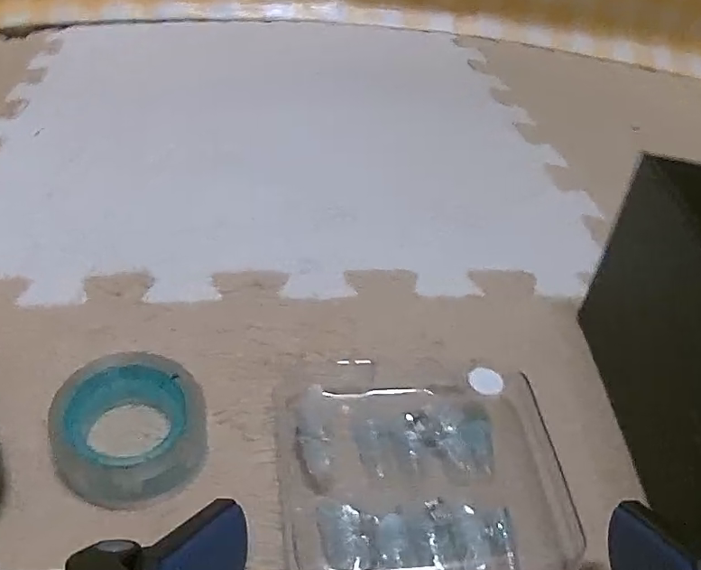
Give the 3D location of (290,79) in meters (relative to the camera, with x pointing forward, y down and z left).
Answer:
(0.372, -0.117, 0.036)

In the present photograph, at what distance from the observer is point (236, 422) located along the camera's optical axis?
18.4cm

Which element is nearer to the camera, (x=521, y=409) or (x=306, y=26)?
(x=521, y=409)

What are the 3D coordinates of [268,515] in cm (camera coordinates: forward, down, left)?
(16.2, 5.7, 2.2)

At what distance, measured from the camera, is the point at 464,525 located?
0.164m

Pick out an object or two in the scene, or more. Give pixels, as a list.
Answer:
- clear case [430,490]

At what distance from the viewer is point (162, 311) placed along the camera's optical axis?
215mm

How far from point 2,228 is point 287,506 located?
0.165m

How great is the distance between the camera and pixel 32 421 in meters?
0.174

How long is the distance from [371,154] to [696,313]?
18.6cm

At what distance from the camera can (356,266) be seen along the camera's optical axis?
0.800 feet

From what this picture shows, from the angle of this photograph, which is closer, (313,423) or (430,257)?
(313,423)

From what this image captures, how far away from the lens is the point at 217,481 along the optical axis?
16.8cm

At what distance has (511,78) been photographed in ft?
1.382

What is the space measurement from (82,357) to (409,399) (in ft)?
0.332

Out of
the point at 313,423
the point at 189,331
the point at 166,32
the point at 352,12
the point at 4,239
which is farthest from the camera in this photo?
the point at 352,12

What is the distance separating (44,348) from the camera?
0.196 m

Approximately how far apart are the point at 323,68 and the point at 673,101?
0.260 meters
